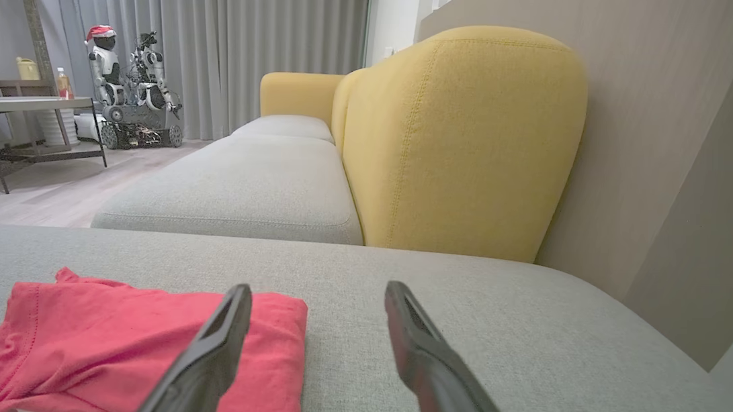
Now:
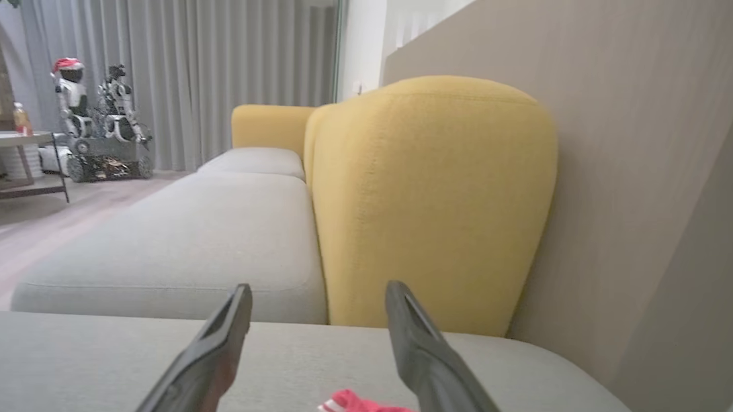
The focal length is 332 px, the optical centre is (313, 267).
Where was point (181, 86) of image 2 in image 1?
[209, 55]
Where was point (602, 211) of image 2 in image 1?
[625, 148]
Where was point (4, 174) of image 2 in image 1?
[43, 140]
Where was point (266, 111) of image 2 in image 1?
[295, 79]
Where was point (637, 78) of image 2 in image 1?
[662, 26]
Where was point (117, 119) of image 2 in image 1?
[148, 87]
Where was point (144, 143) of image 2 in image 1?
[174, 112]
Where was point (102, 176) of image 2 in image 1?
[135, 143]
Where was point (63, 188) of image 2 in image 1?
[101, 152]
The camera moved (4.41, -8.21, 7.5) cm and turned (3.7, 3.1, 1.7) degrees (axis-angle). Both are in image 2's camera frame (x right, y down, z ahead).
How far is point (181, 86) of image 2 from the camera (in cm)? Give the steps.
Match in image 1: (209, 55)
Lens distortion: small
With the camera's turn undone = (209, 55) rotated by (-3.7, -3.1, -1.7) degrees = (187, 84)
Disparity in x = 187 - 181 = 6 px, too small to triangulate
Depth ≈ 327.1 cm
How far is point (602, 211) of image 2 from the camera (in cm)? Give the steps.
Match in image 1: (625, 148)
Lens distortion: too large to triangulate
Depth ≈ 42.4 cm
